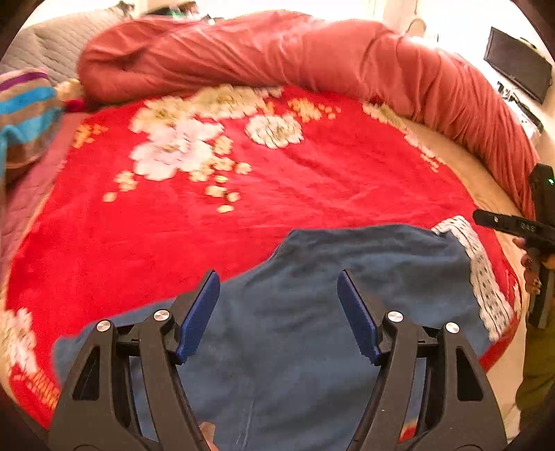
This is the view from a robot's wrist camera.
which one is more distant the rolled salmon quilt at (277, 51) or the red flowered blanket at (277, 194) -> the rolled salmon quilt
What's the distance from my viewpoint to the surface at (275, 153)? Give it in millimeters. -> approximately 324 millimeters
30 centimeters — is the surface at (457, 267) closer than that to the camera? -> yes
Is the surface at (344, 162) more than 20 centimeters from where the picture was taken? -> yes
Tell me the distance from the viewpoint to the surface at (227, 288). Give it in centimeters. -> approximately 17.7 centimeters
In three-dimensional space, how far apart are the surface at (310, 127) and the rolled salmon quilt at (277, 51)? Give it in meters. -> approximately 0.255 meters
